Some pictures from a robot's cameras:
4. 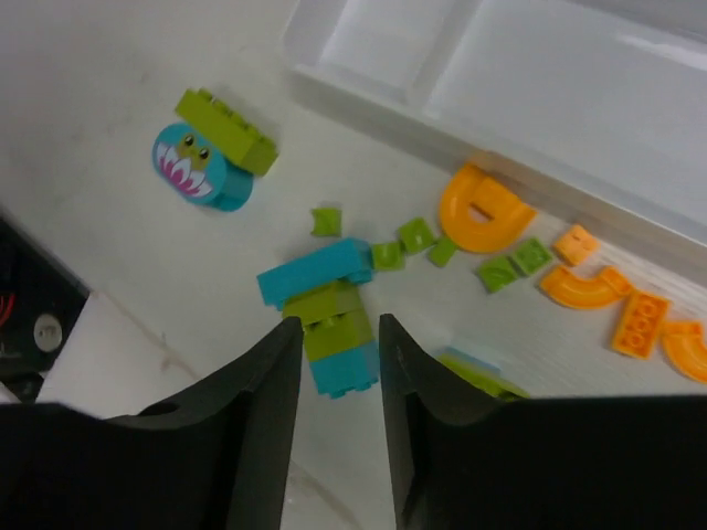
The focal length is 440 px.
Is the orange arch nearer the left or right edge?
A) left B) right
B)

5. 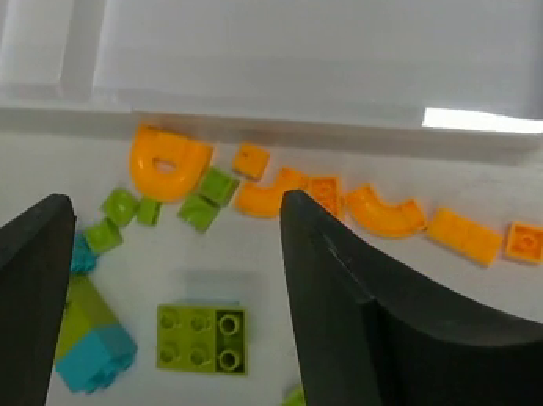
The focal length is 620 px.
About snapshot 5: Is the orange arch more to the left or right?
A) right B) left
B)

